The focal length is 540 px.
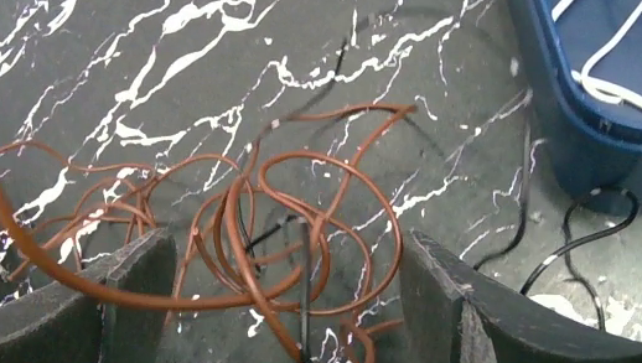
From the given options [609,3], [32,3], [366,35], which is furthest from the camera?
[32,3]

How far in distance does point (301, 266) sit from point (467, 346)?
11.8 centimetres

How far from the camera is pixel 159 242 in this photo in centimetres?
13.7

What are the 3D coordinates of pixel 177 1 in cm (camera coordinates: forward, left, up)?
(27.9, 7.5, 9.4)

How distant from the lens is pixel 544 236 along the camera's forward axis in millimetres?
178

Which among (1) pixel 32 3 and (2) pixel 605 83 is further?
(1) pixel 32 3

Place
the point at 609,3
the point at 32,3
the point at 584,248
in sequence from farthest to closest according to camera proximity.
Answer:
the point at 32,3 > the point at 609,3 > the point at 584,248

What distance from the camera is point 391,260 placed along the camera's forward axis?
0.19m

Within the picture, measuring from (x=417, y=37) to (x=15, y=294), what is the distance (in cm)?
21.7

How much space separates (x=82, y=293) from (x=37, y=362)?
0.02m

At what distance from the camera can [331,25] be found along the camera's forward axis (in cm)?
23.8

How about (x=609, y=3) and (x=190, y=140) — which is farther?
(x=190, y=140)

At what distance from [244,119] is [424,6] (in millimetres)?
90

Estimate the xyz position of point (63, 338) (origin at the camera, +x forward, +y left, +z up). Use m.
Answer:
(0.083, 0.040, -0.025)

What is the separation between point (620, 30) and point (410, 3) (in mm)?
81

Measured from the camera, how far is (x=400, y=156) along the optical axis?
0.20 meters

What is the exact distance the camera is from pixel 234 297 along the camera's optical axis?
0.662 ft

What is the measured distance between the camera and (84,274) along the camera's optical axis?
105 millimetres

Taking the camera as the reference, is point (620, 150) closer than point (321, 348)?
Yes

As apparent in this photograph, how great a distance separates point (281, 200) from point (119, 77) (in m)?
0.12

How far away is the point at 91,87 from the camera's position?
0.920ft

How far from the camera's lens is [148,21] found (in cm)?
28.2

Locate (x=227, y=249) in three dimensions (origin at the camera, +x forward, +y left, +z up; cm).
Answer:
(21.5, 3.8, -2.7)
